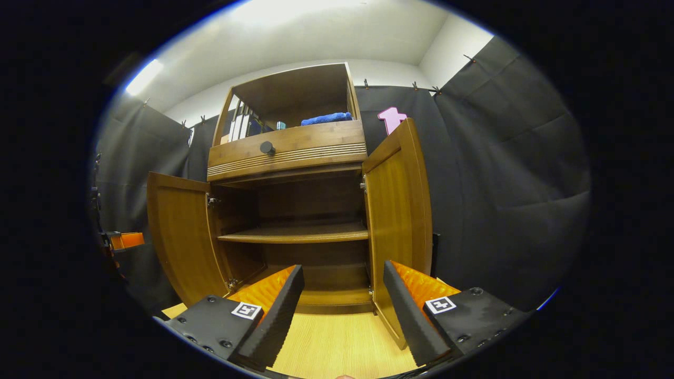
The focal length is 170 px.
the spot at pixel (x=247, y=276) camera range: 62.6 centimetres
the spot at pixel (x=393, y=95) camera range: 100.9 centimetres
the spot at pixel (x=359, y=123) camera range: 49.2 centimetres
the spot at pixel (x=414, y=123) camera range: 19.8 centimetres
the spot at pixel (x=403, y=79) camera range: 105.5 centimetres
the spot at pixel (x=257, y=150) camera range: 48.9 centimetres
